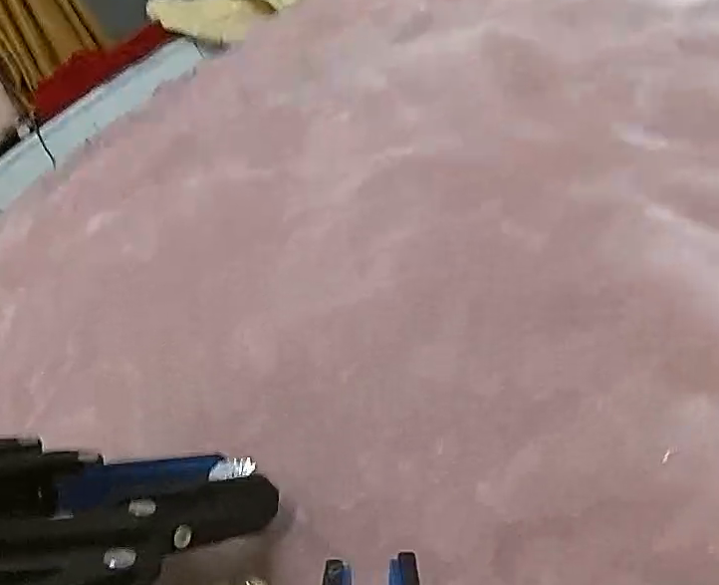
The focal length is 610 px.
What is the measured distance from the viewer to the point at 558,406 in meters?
0.159

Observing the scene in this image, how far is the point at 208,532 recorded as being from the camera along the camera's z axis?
0.152 meters

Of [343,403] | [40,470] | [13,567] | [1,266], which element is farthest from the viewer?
[1,266]

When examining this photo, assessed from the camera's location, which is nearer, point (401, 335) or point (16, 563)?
point (16, 563)

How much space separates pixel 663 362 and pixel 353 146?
240 millimetres

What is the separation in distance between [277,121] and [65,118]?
4.415 feet

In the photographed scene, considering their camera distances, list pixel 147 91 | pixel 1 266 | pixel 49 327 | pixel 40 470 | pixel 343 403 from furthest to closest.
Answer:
pixel 147 91, pixel 1 266, pixel 49 327, pixel 343 403, pixel 40 470

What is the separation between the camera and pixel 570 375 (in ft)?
0.544

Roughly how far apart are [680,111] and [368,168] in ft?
0.531

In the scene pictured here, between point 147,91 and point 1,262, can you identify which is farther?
point 147,91

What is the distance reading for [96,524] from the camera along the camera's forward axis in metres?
0.123

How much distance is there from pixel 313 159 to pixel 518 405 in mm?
233

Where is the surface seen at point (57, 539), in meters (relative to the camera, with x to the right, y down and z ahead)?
(-0.067, 0.051, 0.114)

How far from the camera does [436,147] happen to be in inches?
12.27

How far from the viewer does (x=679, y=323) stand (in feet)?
0.533

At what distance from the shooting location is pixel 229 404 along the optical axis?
0.223 metres

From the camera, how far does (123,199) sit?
433 millimetres

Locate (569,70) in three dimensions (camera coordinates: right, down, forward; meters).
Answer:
(0.120, -0.136, 0.332)

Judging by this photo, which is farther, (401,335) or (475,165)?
(475,165)

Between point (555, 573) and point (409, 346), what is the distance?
0.319 feet

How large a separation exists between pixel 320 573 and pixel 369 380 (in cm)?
6.8

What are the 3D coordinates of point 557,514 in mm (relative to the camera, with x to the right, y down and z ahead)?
(48, 52, 133)

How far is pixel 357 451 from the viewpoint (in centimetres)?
17.9
